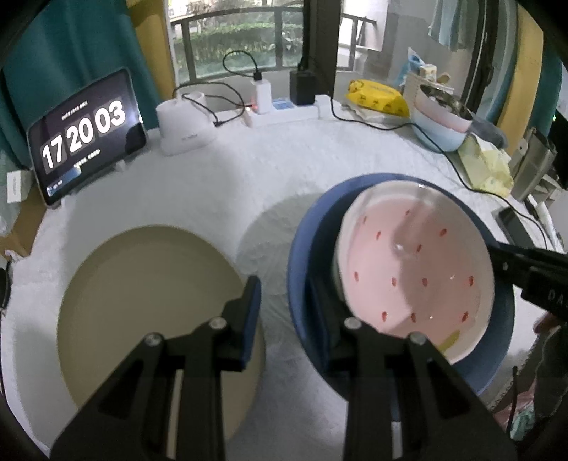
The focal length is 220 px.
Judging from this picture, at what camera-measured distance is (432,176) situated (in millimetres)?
275

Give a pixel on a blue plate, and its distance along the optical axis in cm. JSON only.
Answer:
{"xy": [305, 248], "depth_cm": 11.5}

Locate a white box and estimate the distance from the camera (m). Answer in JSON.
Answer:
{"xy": [184, 127], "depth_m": 0.321}

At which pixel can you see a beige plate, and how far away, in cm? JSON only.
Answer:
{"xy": [142, 301], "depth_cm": 16.0}

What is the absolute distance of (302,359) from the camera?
14.4 cm

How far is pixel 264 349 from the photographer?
0.128 m

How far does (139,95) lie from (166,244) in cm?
33.3

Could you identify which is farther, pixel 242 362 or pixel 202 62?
pixel 202 62

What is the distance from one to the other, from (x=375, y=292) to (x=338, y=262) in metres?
0.069

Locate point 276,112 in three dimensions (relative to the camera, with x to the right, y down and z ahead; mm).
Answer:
(-10, -207, 348)

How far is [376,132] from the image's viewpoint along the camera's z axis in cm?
35.2

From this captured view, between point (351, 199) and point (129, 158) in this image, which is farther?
point (129, 158)

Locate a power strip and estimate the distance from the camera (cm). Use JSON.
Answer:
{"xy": [284, 110], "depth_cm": 35.0}

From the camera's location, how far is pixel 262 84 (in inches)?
11.93

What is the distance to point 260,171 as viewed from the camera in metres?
0.276

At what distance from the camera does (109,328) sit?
0.464ft

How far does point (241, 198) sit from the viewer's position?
0.246 metres

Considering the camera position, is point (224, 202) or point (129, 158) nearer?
point (224, 202)

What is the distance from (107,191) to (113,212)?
0.064 m

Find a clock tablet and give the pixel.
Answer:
[85,138]

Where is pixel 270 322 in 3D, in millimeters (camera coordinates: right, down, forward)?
(-9, 75, 164)

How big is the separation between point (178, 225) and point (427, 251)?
9.63 inches

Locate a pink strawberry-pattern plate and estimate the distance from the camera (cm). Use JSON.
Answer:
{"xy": [415, 273], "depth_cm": 14.7}
